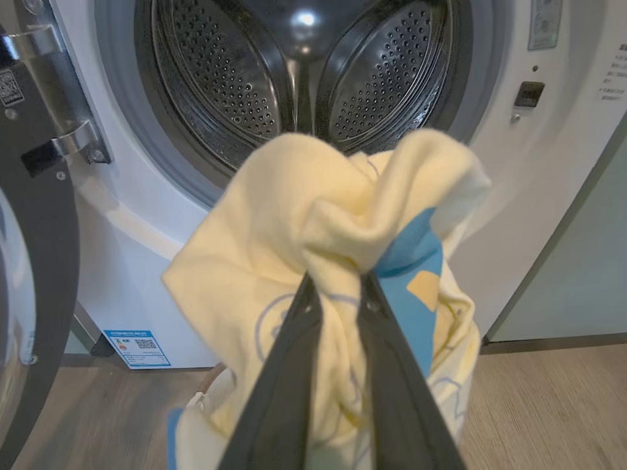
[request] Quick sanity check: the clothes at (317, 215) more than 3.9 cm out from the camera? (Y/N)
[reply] Y
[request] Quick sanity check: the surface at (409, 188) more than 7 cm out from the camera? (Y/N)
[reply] Y
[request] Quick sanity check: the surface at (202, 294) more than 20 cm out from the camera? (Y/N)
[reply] N
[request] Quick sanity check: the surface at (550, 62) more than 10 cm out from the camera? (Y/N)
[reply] Y
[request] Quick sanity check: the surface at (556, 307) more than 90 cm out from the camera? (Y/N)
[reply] N
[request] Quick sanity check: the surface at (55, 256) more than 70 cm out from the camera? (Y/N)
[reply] N
